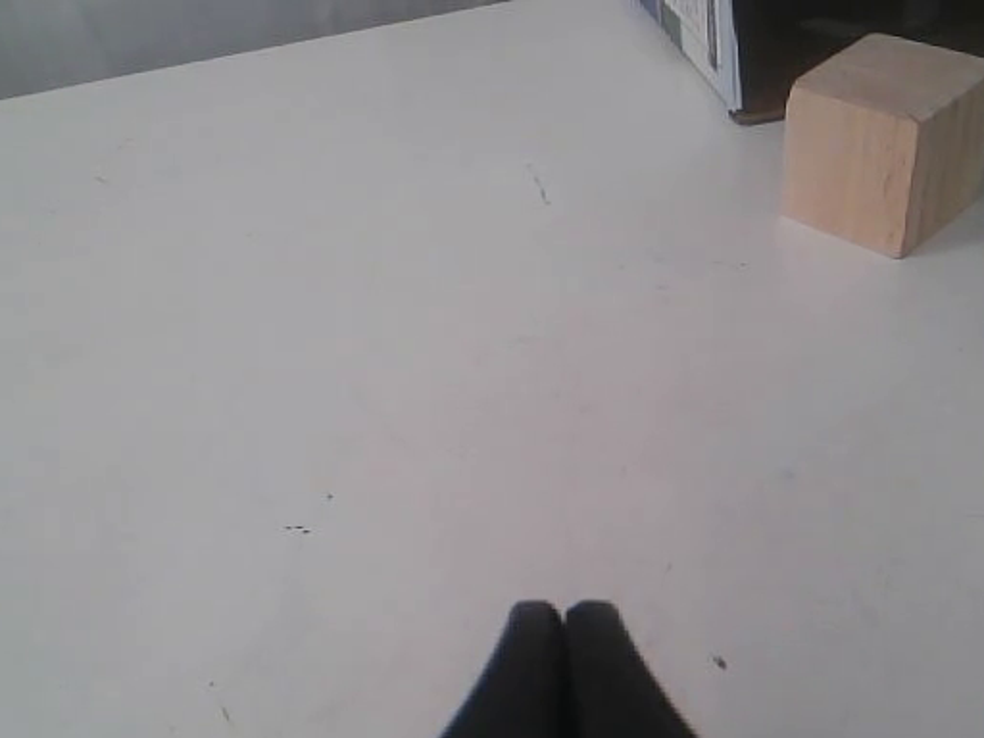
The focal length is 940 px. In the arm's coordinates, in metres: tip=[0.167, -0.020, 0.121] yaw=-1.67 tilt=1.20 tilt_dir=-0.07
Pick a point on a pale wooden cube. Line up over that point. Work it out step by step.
Pale wooden cube: pixel (890, 123)
Where the gripper would land: below the picture
Gap right in the picture ~ 0.140 m
Gap up in the picture ~ 0.320 m
Picture right, in the arm's axes = (cos(yaw), sin(yaw)) = (cos(-1.67), sin(-1.67)) = (-0.099, -0.995)
Picture up, in the arm's axes = (-sin(yaw), cos(yaw)) = (0.995, -0.099)
Move = gap right * picture right + gap up * picture up = 0.140 * (-0.099, -0.995) + 0.320 * (0.995, -0.099) = (0.305, -0.171) m
New position = tip + move = (0.167, -0.020) + (0.305, -0.171) = (0.472, -0.191) m
Length of the move = sqrt(0.305**2 + (-0.171)**2) = 0.350 m
Already lined up (within 0.02 m)? 0.350 >= 0.02, so no
